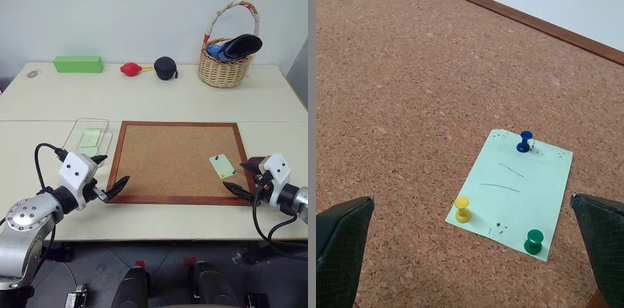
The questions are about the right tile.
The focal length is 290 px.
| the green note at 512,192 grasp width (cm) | 5.0 |
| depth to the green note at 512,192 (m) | 0.153 |
